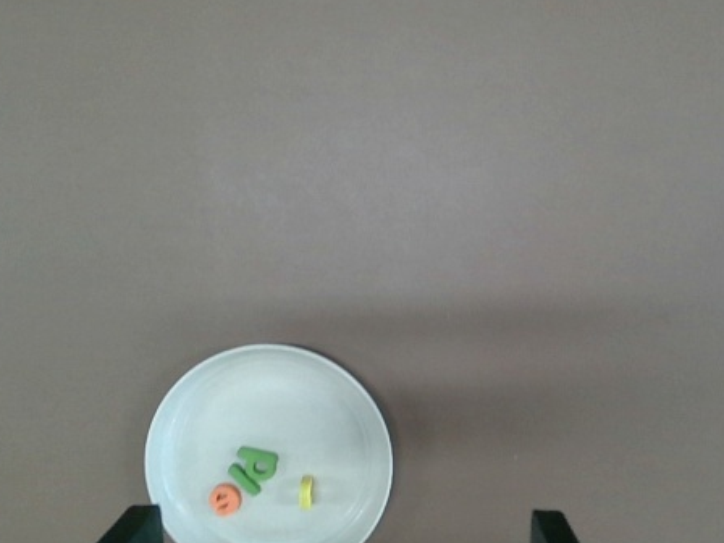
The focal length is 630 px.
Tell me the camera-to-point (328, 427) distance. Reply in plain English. The camera is 20.2 in from point (328, 427).
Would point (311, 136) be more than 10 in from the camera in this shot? Yes
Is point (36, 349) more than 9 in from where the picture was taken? Yes
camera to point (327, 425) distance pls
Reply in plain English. Close to 20.2 in.
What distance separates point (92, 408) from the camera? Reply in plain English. I'd say 20.8 in.
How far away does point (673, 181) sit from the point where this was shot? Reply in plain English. About 19.5 in from the camera.
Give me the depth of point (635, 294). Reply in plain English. The camera is 19.7 in from point (635, 294).
